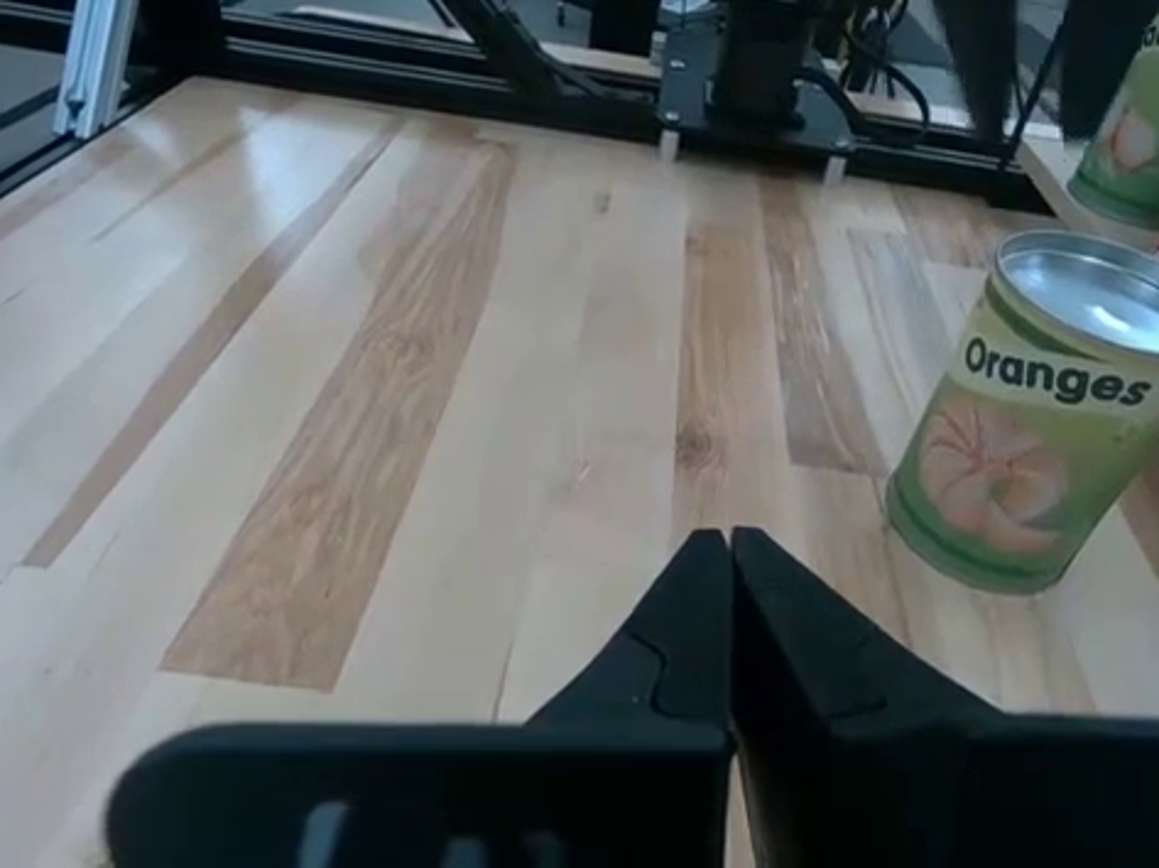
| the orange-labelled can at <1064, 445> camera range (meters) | 0.23 |
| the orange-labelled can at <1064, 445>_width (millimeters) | 60 |
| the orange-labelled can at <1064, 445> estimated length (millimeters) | 115 |
